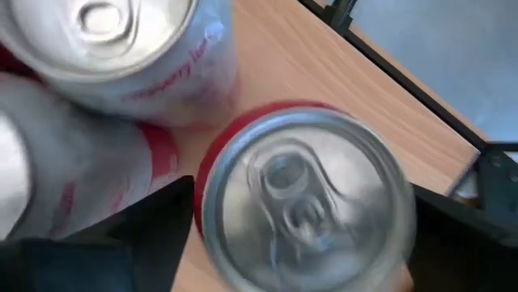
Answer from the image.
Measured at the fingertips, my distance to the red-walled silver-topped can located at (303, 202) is 4 cm.
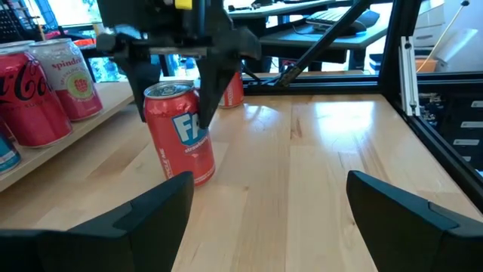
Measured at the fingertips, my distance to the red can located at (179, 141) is 17 cm.
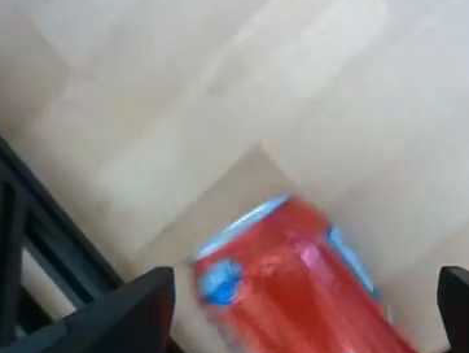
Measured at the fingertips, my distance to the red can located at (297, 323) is 6 cm.
